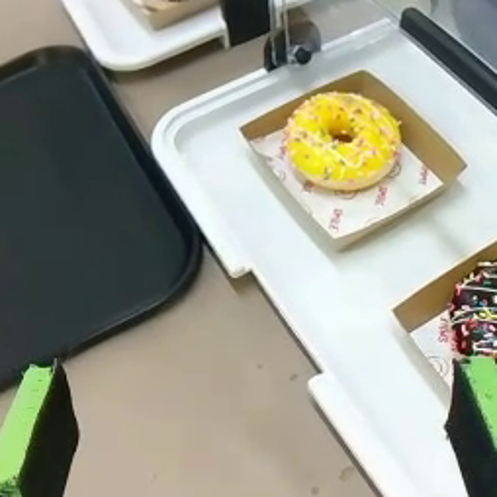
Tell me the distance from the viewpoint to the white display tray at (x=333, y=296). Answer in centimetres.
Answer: 51.2 cm.
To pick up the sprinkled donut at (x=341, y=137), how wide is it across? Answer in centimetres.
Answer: Probably around 9.1 cm.
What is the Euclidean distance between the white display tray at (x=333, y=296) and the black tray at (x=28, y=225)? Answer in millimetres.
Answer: Somewhere around 272 mm.
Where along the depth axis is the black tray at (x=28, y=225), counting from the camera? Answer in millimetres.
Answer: The depth is 587 mm.
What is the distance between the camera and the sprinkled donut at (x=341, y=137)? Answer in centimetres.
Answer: That's 58.9 cm.
